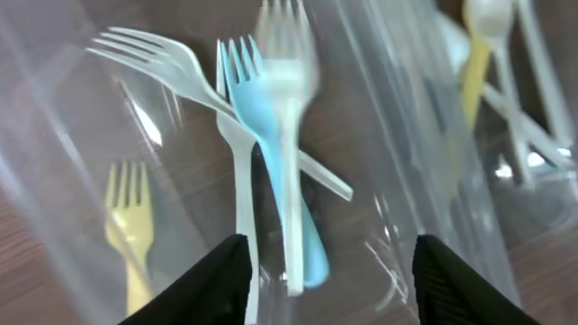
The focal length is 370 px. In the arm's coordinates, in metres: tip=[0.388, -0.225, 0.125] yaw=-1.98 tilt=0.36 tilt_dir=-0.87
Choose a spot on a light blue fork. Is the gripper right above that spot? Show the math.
Light blue fork: at (269, 138)
Where the gripper would land: (297, 148)
Gap right in the image ≈ -0.016 m
Gap up in the image ≈ 0.007 m
Image right, in the arm's axes = (cos(yaw), sin(yaw)) = (cos(-1.98), sin(-1.98)) = (-0.398, -0.917)
Image up, in the arm's axes = (-sin(yaw), cos(yaw)) = (0.917, -0.398)
Move = gap right × image right + gap up × image up = -0.016 × (-0.398, -0.917) + 0.007 × (0.917, -0.398) = (0.013, 0.012) m
Target = tip + move = (0.388, -0.225) + (0.013, 0.012) = (0.401, -0.213) m
Length of the move = √(0.013² + 0.012²) = 0.018 m
Lined up (within 0.02 m)? 0.018 < 0.02, so yes
